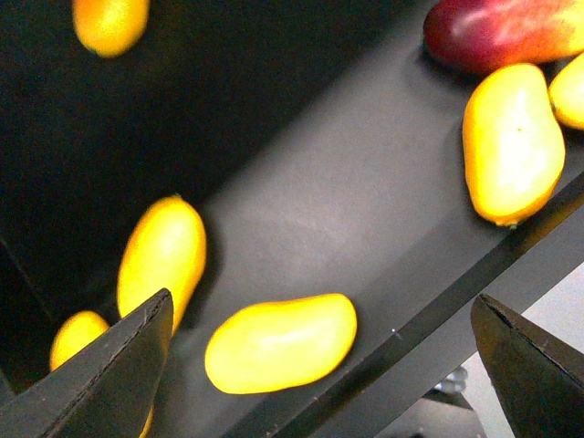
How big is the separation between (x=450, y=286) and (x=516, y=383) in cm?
17.4

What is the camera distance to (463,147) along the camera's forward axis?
0.26 meters

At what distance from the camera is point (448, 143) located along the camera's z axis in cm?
26.5

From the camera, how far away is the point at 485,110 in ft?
0.73

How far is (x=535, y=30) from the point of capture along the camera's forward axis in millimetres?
216

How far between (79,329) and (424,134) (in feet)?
1.00

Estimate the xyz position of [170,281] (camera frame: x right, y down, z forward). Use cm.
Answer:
(-8.7, 4.2, 26.0)

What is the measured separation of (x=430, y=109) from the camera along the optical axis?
27.2cm

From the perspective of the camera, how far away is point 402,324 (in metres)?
0.25

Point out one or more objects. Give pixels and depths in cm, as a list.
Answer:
- red-yellow fruit [502,31]: 22.0 cm
- yellow mango [281,342]: 22.8 cm

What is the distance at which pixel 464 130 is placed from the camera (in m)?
0.24

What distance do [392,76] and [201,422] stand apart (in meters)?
0.31

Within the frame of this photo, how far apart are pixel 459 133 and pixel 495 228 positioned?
0.07 m

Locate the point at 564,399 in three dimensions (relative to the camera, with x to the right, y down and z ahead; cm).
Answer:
(5.3, 3.4, 7.1)

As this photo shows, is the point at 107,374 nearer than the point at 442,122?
Yes

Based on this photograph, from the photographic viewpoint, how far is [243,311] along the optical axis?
10.25 inches

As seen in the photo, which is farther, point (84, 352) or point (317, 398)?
point (317, 398)
